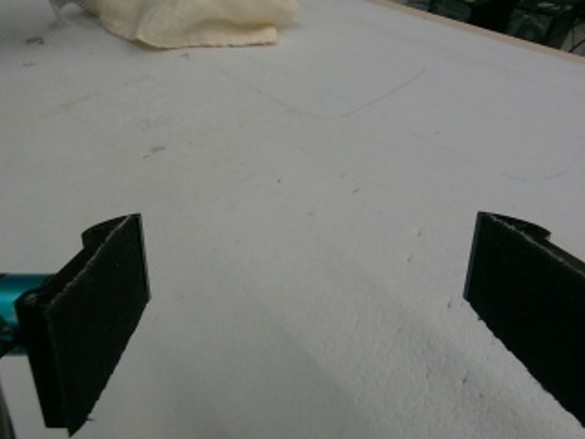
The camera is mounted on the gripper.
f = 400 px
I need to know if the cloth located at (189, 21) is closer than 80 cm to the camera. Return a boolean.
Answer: True
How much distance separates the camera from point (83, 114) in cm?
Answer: 27.4
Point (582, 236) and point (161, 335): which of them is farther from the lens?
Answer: point (582, 236)
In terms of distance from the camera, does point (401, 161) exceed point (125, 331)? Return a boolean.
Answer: True
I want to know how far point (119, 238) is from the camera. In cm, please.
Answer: 8.7
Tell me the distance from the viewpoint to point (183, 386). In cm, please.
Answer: 14.4
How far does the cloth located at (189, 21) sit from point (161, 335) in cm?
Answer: 30.0
